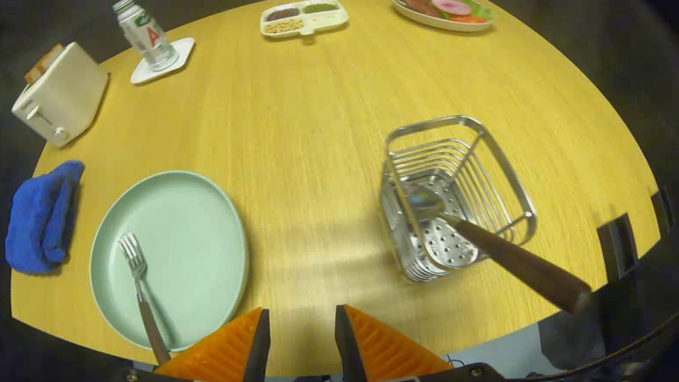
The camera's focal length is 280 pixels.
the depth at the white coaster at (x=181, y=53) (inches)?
It's roughly 18 inches from the lens.
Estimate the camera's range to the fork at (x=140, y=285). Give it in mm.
Roughly 235 millimeters from the viewpoint.
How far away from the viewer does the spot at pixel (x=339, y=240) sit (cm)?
26 centimeters or so.
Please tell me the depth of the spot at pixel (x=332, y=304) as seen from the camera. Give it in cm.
I'd say 23 centimeters.
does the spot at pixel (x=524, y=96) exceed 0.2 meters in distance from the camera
Yes
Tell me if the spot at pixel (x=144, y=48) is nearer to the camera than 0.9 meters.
Yes
